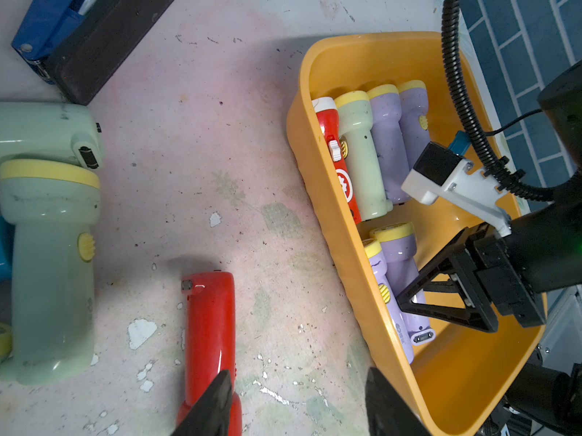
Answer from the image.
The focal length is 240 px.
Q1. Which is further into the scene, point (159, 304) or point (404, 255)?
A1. point (404, 255)

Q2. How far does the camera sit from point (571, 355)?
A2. approximately 43.5 centimetres

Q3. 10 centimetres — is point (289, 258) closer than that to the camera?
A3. no

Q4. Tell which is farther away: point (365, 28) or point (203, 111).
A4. point (365, 28)

